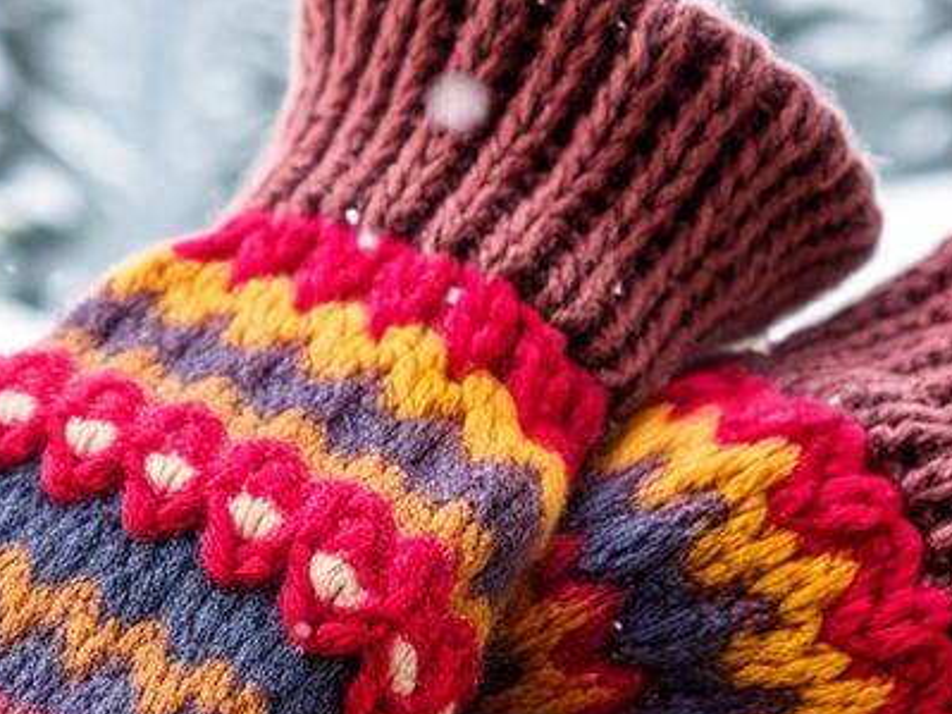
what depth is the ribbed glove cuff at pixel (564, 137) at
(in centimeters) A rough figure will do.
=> 53 cm
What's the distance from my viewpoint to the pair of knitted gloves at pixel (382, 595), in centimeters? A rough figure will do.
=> 48 cm
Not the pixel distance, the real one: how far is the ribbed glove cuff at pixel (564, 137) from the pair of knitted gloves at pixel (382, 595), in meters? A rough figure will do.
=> 0.10 m
